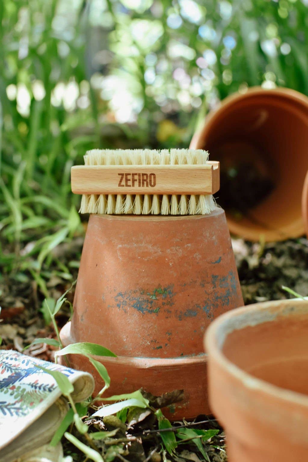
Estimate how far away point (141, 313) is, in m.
0.50
